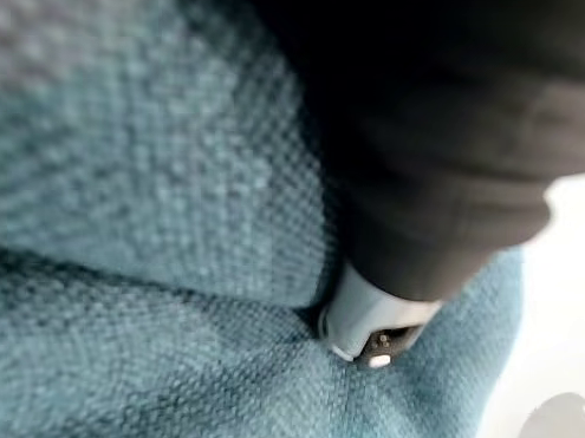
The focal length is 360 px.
Could you estimate how far the spot at 268,254 is from the camera? Report lengths in centimetres. A rough figure will do. Leave out the unit.
7
how about the spot at 324,365, is it farther than 4 cm from the camera
Write 1 for yes and 0 for no.
1
Work out how far the spot at 267,337 is from the camera's viewpoint. Report lengths in centimetres. A rough figure will do. Leave out the unit.
8
Would you say the spot at 278,333 lies more than 3.8 cm from where the camera is? Write 1 for yes and 0 for no.
1
What's the depth to the spot at 440,275? Report lengths in centimetres. A rough figure will do. Leave out the unit.
7
Find the distance between the spot at 212,60 and the camera. Report lengths in centimetres. A rough figure will do. Leave out the unit.
6
Work out how far the spot at 10,220 is from the camera's viewpoint. Report lengths in centimetres. A rough figure will do. Leave out the unit.
6
